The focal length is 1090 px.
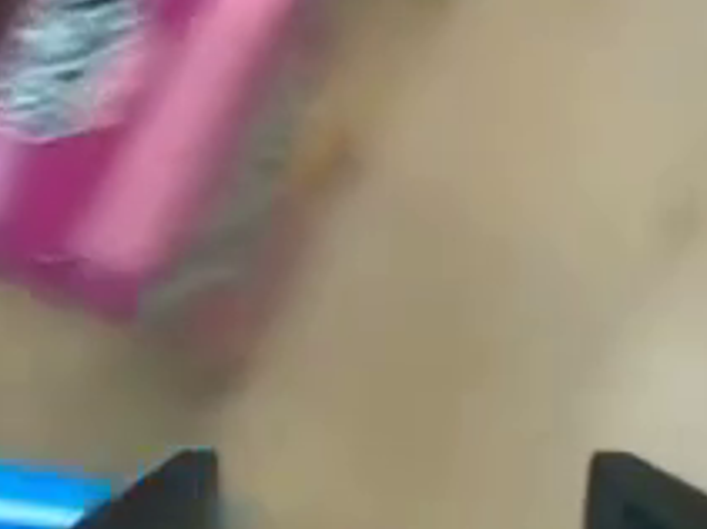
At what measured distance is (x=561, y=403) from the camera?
0.280 meters

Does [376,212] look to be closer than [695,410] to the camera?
Yes

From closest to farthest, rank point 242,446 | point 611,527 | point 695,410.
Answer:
point 611,527 < point 242,446 < point 695,410

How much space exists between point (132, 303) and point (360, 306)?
0.128m

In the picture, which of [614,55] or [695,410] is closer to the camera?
[614,55]

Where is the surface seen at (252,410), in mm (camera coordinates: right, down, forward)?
(-27, 39, 285)

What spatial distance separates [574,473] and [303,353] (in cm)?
7.6

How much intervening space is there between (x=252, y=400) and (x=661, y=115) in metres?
0.132

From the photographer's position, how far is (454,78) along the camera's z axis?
11.71 inches

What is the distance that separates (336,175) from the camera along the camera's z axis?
295mm

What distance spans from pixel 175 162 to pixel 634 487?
97mm

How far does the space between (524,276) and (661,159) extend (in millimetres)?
48

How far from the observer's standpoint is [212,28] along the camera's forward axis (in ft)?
0.564

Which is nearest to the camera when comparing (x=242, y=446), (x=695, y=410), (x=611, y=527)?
(x=611, y=527)

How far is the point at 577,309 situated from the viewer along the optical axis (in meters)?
0.284

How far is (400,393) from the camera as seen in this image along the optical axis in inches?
11.15

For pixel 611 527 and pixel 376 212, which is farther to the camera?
pixel 376 212

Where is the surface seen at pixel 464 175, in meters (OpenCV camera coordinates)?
(0.029, -0.023, 0.293)

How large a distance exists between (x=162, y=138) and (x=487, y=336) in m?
0.138

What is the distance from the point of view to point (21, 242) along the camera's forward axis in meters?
0.165

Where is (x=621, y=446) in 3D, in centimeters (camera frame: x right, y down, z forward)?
(10.3, 7.1, 42.0)

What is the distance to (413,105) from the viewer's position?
0.975 feet

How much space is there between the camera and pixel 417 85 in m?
0.298
